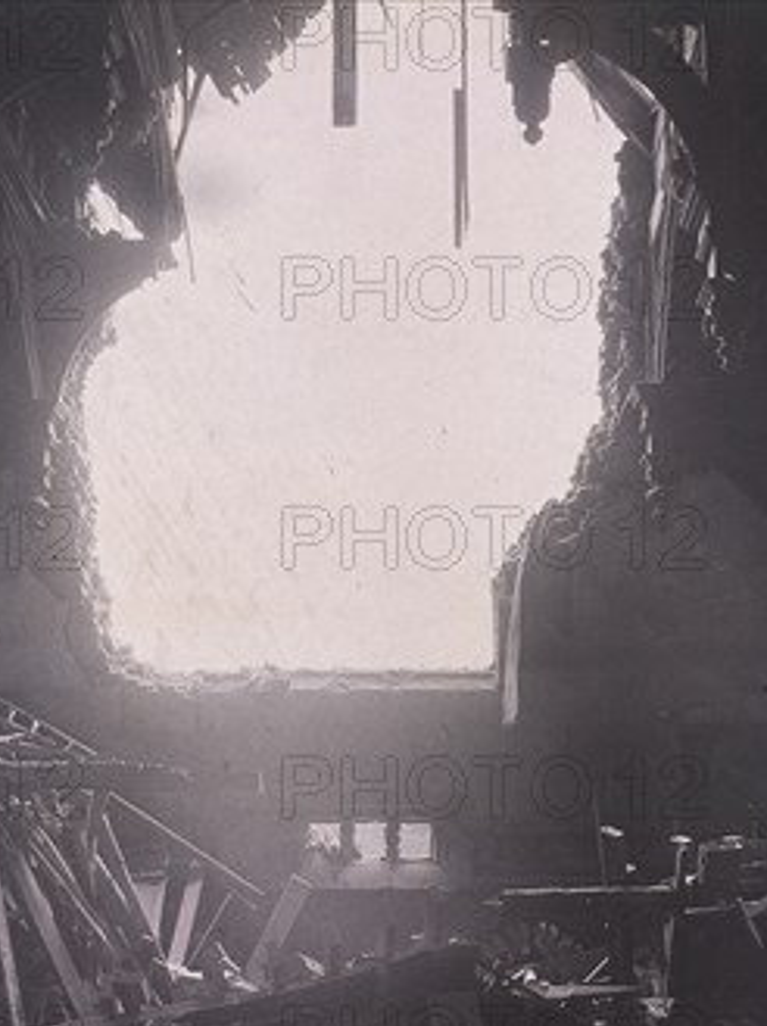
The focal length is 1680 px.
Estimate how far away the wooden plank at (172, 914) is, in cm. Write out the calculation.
Edges: (179, 860), (163, 955)
Physical size ≈ 36.0 cm
Size in the image = √((179 − 163)² + (955 − 860)²) = 96 px
Depth = focal length × physical size ÷ size in the image = 1680 × 36.0 ÷ 96 = 630.0 cm
